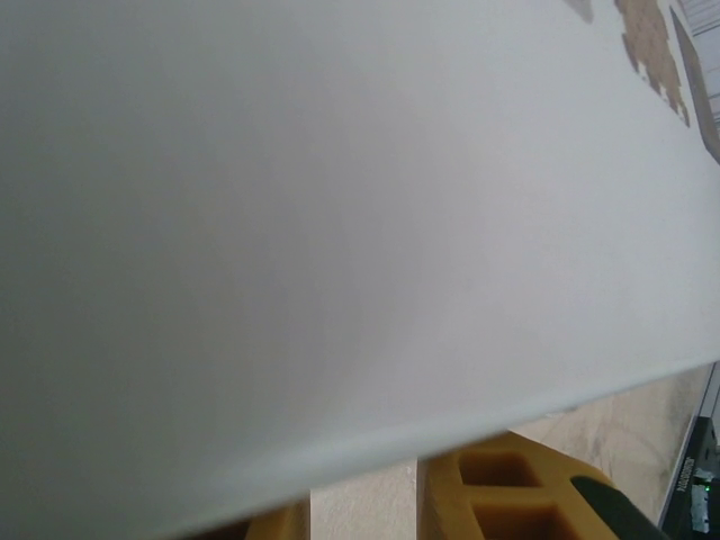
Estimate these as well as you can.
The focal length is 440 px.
- What's the distance from my viewpoint to the spot at 507,513?
A. 38 mm B. 56 mm
- B. 56 mm
- What's the distance from my viewpoint to the spot at 585,455?
A. 264 mm B. 513 mm
- A. 264 mm
- What's the distance from my viewpoint to the spot at 584,469?
A. 109 mm B. 64 mm
- B. 64 mm
- What's the distance from my viewpoint to the spot at 671,457?
A. 764 mm B. 369 mm
- B. 369 mm
- What's the distance from my viewpoint to the spot at 469,459?
A. 107 mm B. 67 mm
- B. 67 mm
- What's the distance from my viewpoint to the spot at 702,390?
A. 270 mm B. 1330 mm C. 782 mm D. 460 mm
- D. 460 mm
